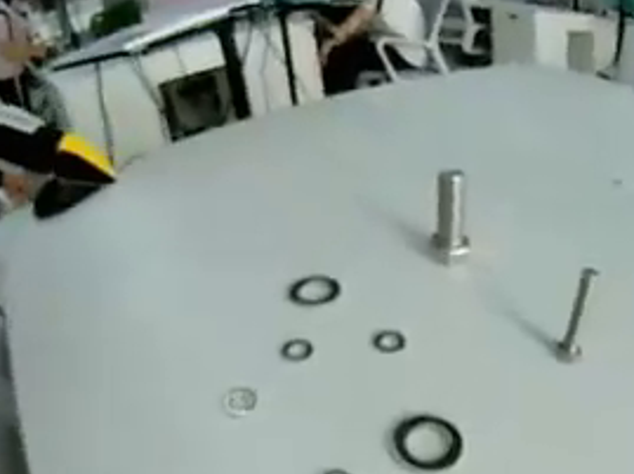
Question: does the large upright bolt seen at (446,215) sit further than 20 cm away from the lens
Yes or no?
Answer: Yes.

Question: Give me the depth of the thinner small bolt seen at (578,312).
Answer: 24.6 cm or so.

Question: need distance the large upright bolt seen at (446,215) to the thinner small bolt seen at (578,312)
Answer: roughly 12.1 cm

